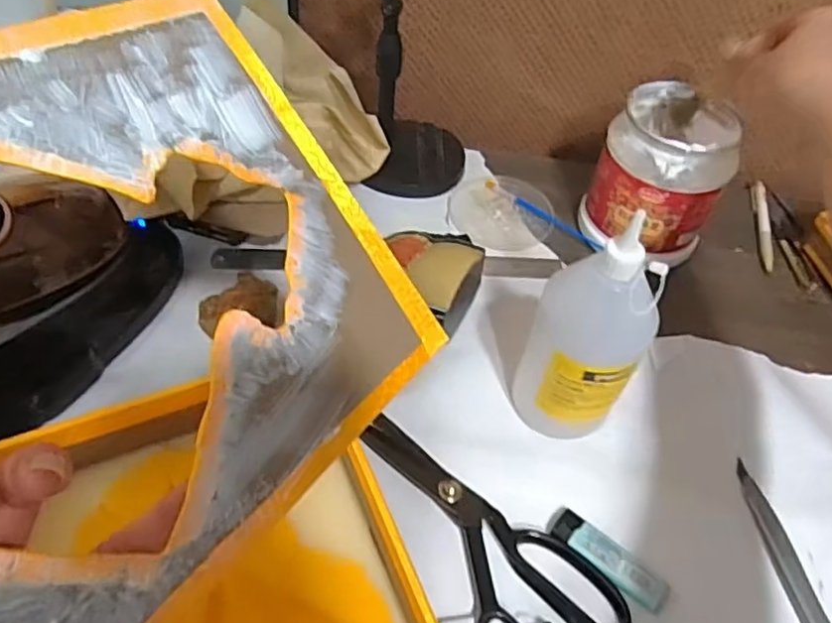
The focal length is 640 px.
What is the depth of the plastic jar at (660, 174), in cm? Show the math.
Opposite edges: (708, 100), (650, 259)
True span: about 15.7 cm
Span in the image = sqrt((708 - 650)^2 + (259 - 100)^2) = 169 px
Depth = focal length * true span / span in the image = 640 * 15.7 / 169 = 59.5 cm
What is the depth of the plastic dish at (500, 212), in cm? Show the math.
Opposite edges: (447, 210), (552, 210)
True span: about 10.5 cm
Span in the image = 552 - 447 = 105 px
Depth = focal length * true span / span in the image = 640 * 10.5 / 105 = 64.0 cm
